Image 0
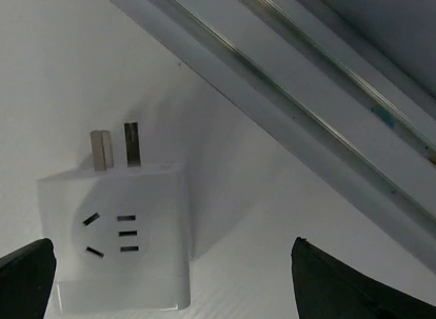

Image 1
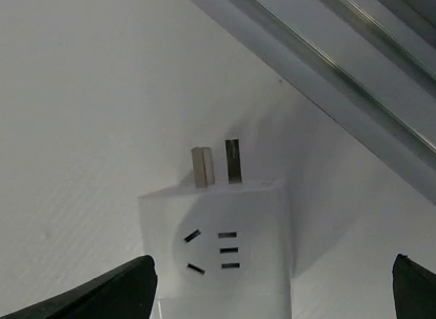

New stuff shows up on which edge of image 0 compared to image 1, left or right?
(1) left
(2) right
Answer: (2) right
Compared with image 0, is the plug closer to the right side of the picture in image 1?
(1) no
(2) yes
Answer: (2) yes
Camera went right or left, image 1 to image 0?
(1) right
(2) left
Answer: (1) right
